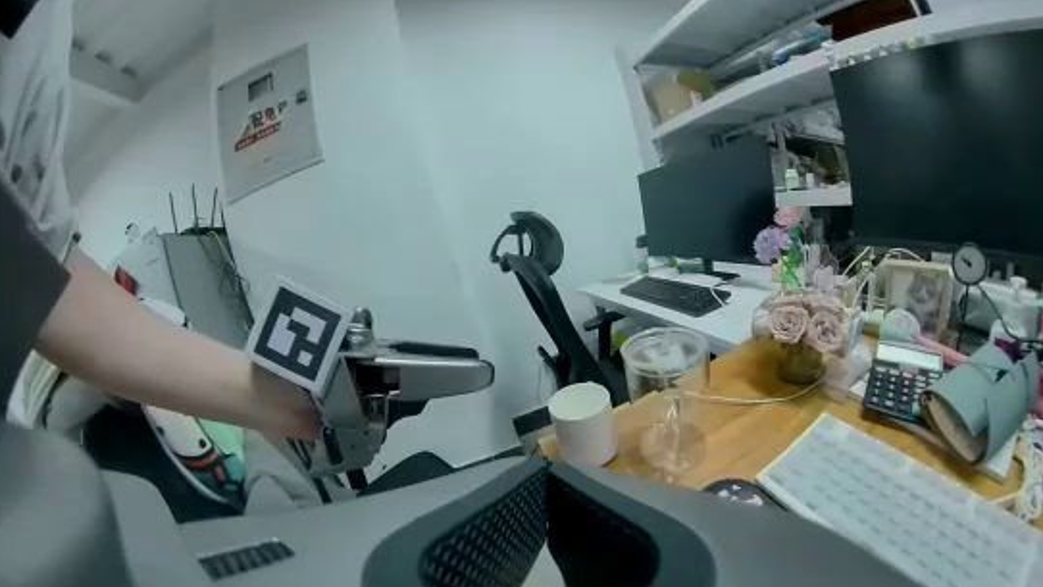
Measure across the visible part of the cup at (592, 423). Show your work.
Real size: about 7.7 cm
Edges: (554, 433), (614, 418)
Size in pixels = sqrt((614 - 554)^2 + (433 - 418)^2) = 62 px
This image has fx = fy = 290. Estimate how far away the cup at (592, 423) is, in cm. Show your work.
Depth = focal length * real size / size in pixels = 290 * 7.7 / 62 = 36.0 cm
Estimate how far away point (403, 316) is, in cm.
109.7
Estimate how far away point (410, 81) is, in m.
0.920
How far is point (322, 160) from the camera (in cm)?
85.7
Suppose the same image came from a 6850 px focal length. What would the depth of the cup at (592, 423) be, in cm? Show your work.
Depth = focal length * real size / size in pixels = 6850 * 7.7 / 62 = 850.7 cm
